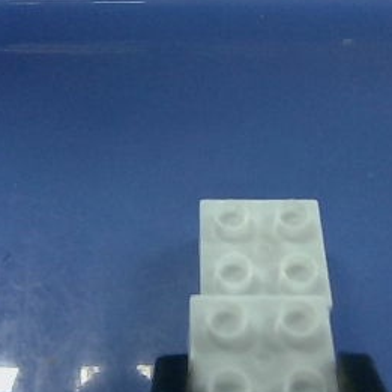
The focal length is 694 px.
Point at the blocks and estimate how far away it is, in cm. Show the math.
Pixel: (262, 267)
Edges: (200, 252), (324, 252)
Size in the image = 324 - 200 = 124 px
True size ~ 3.2 cm
Distance = focal length * true size / size in the image = 694 * 3.2 / 124 = 17.9 cm
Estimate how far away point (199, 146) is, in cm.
22.6
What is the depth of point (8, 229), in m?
0.203
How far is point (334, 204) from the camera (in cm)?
21.2
